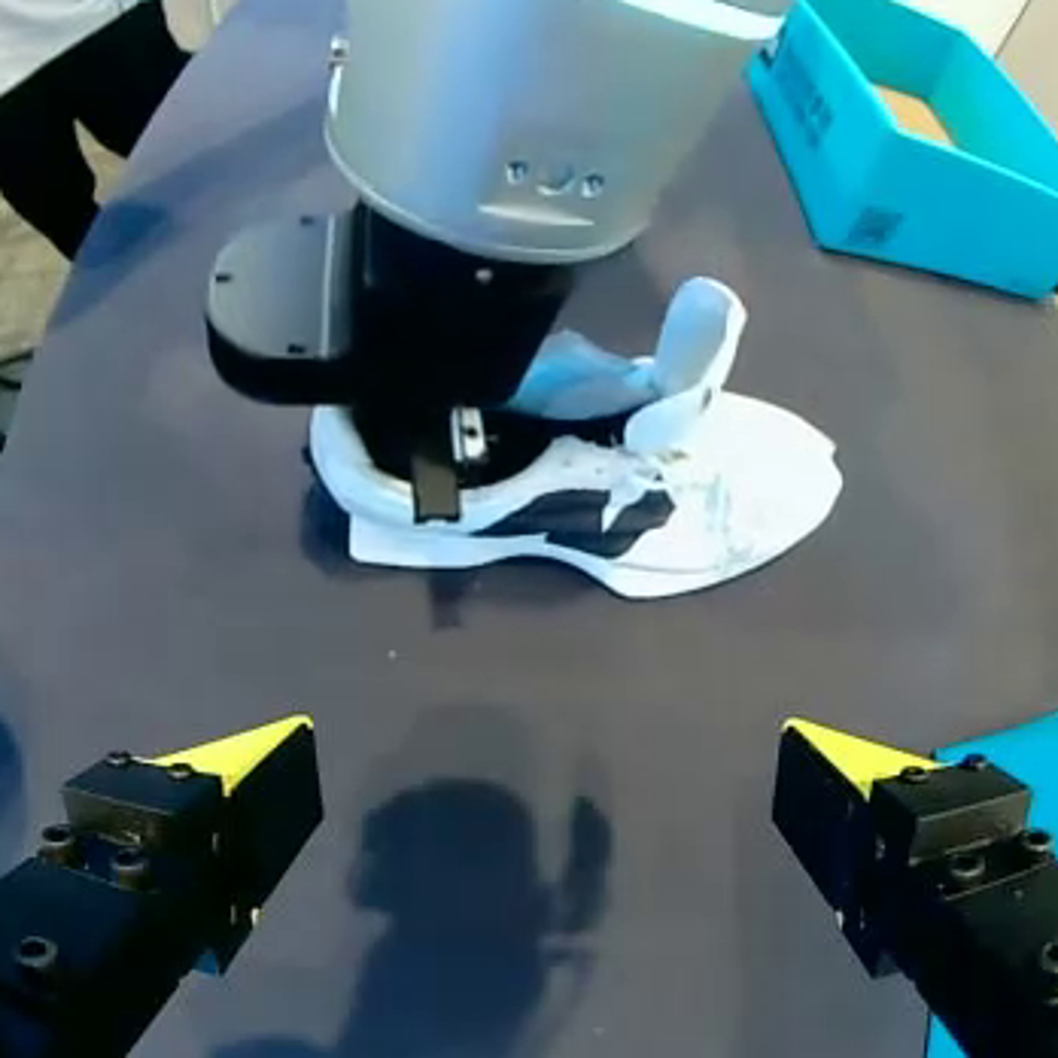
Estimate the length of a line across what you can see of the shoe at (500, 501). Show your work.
Real size ≈ 25.8 cm
Edges: (350, 553), (779, 407)
Apparent size = √((779 − 350)² + (553 − 407)²) = 453 px
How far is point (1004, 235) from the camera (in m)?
0.438
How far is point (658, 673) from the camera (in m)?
0.344
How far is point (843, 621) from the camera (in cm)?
36.6
